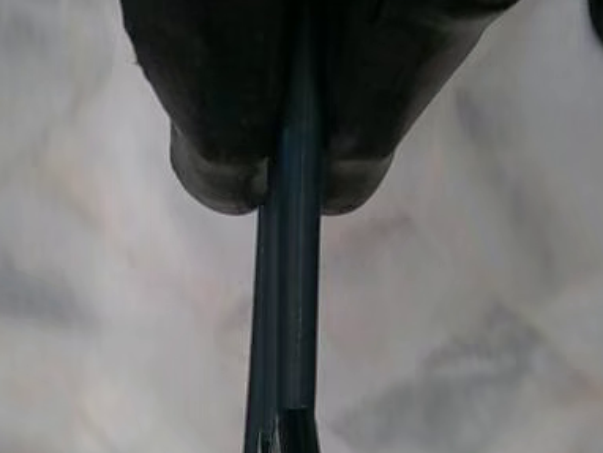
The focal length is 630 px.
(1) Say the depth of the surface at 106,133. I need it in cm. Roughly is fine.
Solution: 63
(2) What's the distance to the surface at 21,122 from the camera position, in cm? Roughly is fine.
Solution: 63
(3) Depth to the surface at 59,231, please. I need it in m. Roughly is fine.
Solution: 0.65
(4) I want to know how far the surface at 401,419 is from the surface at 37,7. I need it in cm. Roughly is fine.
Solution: 59
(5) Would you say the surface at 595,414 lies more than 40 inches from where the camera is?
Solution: No
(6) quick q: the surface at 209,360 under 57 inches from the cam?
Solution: Yes
